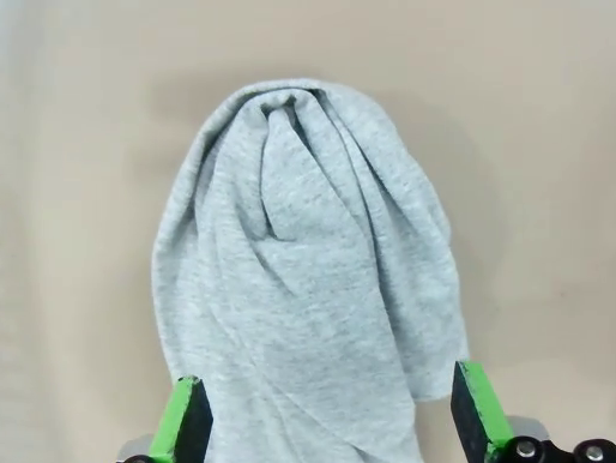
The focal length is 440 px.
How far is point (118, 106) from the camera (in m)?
0.175
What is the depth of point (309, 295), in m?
0.156
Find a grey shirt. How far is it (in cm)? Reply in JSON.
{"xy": [308, 318], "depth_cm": 15.8}
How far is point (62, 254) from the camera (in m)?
0.185
